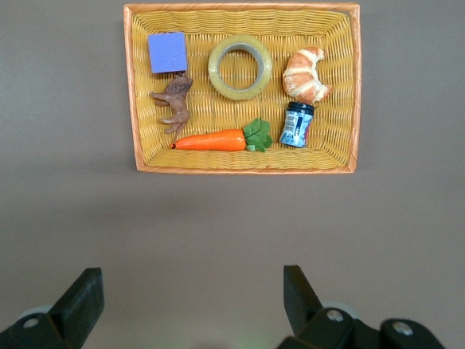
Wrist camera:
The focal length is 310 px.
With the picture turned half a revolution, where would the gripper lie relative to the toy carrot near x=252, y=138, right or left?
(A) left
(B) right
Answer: B
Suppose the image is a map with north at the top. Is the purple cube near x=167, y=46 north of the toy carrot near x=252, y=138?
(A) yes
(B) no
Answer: A
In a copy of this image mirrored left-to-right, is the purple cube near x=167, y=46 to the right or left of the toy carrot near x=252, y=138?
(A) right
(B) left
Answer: A
